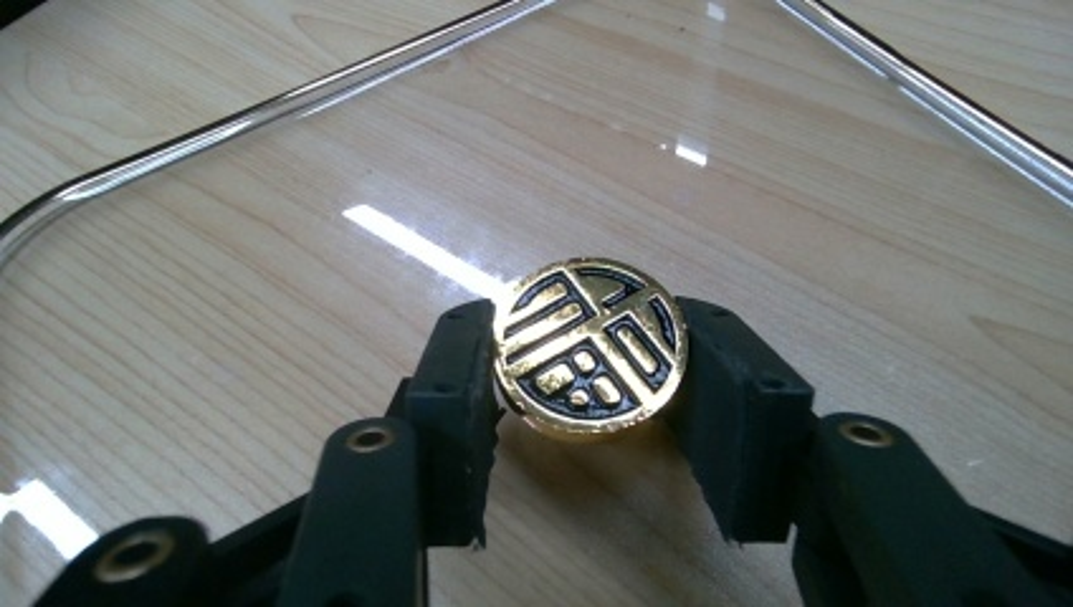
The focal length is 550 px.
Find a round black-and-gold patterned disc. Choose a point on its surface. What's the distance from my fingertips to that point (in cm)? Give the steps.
Where the fingertips would meet: pixel (579, 335), depth ≈ 11.2 cm
Round black-and-gold patterned disc: pixel (590, 324), depth ≈ 8.8 cm
Forward = object depth - fingertip depth = 8.8 - 11.2 = -2.4 cm
Right of the fingertips ≈ 0.0 cm
Down from the fingertips ≈ -0.3 cm
Straight-line distance = √(forward² + right² + down²) = √((-2.4)² + 0.0² + (-0.3)²) = 2.4 cm
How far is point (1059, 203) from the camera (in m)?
0.13
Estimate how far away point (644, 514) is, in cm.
10.5
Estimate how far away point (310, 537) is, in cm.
5.2
